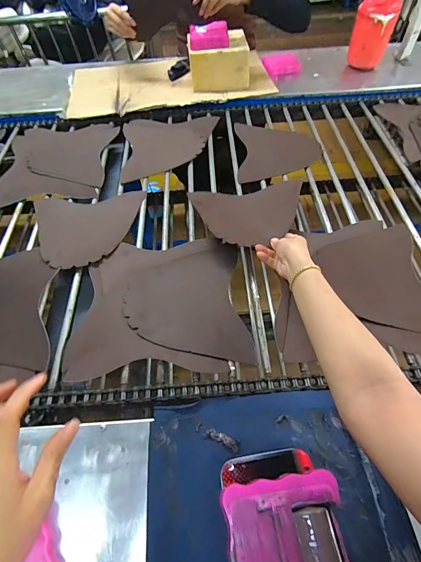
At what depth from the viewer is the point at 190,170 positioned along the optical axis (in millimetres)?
810

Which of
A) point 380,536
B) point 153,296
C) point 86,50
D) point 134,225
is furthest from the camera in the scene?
point 86,50

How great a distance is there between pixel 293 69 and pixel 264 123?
0.27 meters

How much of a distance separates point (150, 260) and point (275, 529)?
0.48 metres

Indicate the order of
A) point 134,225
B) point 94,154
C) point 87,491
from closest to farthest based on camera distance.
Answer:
point 87,491 < point 134,225 < point 94,154

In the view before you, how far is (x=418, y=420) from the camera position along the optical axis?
0.936 ft

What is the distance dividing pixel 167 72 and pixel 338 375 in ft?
3.47

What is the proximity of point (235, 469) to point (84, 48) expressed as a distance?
1688 mm

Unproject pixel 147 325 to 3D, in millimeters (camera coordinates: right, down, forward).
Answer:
(-109, 76, 563)

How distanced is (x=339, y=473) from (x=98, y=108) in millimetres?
1052

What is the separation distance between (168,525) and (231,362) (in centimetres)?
22.7

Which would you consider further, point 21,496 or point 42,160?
point 42,160

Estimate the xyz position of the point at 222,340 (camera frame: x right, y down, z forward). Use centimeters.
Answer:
(2.1, 10.0, 54.7)

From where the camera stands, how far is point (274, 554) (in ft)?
0.90

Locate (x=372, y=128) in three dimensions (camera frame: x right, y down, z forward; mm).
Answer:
(449, -421, 895)

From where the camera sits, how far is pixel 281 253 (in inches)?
21.05

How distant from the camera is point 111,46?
4.532ft

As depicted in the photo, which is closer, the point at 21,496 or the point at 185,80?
the point at 21,496

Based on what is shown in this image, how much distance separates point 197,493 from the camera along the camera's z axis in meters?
0.41

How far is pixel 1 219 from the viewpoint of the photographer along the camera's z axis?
2.406ft

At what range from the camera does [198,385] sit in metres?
0.51

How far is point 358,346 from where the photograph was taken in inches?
14.48

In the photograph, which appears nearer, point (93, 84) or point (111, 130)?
point (111, 130)
